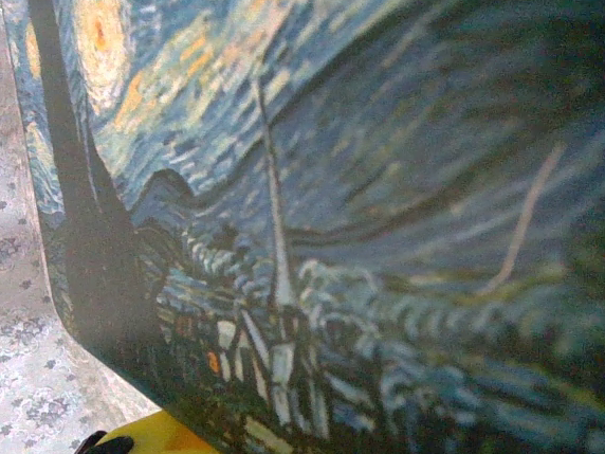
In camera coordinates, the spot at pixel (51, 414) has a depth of 563 mm.
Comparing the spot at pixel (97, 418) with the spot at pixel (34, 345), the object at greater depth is the spot at pixel (34, 345).
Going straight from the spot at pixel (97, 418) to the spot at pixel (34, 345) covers 160 mm.
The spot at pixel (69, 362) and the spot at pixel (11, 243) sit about 184 mm from each other.
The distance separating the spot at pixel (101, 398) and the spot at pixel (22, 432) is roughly 185 mm.
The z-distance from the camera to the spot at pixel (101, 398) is 453 mm.
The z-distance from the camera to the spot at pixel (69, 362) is 590 mm.
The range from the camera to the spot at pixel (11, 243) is 579 mm.
